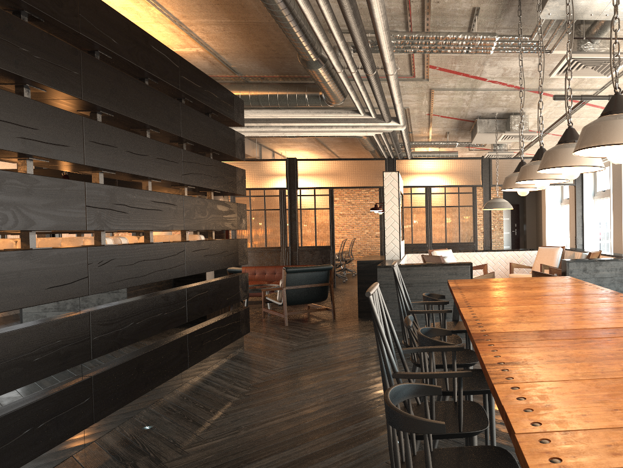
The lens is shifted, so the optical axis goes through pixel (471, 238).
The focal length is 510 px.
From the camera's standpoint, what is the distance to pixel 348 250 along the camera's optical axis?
13987 mm

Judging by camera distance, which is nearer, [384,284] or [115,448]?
[115,448]

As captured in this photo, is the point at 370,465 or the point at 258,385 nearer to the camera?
the point at 370,465

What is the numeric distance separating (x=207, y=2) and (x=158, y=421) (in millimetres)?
3172

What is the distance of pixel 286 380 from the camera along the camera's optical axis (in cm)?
431

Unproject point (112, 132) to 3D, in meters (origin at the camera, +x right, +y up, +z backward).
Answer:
(-2.33, 0.69, -3.27)

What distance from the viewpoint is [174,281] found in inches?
163

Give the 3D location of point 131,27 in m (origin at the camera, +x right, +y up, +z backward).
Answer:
(-2.37, 1.47, -3.51)

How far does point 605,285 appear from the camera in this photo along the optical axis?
6.49m

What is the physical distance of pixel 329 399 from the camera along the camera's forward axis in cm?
380

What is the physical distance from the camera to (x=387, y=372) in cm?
197

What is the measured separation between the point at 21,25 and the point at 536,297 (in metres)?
3.19

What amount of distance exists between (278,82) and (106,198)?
3.46 metres

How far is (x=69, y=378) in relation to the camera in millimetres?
2913

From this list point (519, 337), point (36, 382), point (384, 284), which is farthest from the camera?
point (384, 284)

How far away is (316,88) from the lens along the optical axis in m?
5.92

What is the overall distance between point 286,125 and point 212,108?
2.32 m

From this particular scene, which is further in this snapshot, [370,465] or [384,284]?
[384,284]

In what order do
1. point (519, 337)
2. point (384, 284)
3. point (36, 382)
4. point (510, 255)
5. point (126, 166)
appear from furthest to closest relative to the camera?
point (510, 255) > point (384, 284) > point (126, 166) > point (36, 382) > point (519, 337)

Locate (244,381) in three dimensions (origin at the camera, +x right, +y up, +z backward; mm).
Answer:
(-1925, -1210, -4299)

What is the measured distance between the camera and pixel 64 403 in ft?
9.15

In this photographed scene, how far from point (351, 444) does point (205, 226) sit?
272 centimetres

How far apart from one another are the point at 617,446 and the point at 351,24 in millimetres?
3331
